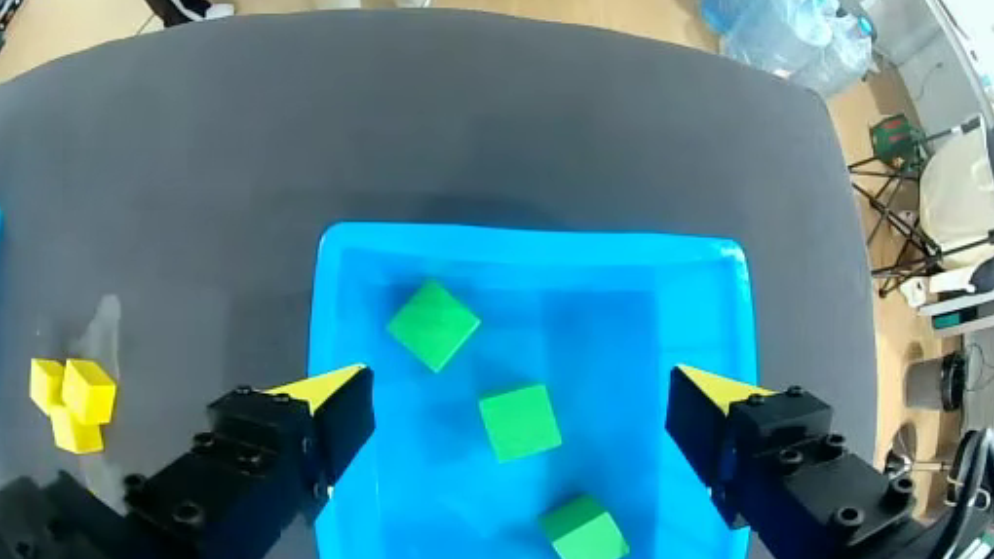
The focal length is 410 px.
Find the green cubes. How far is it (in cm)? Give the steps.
Location: (433, 324)
Endpoints: (409, 300), (458, 350)
Apparent size = √((458 − 409)² + (350 − 300)²) = 70 px
Real size ≈ 3.0 cm
Depth = focal length × real size ÷ apparent size = 410 × 3.0 ÷ 70 = 17.6 cm
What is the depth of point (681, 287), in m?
0.193
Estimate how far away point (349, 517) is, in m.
0.123
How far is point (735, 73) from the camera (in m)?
0.290
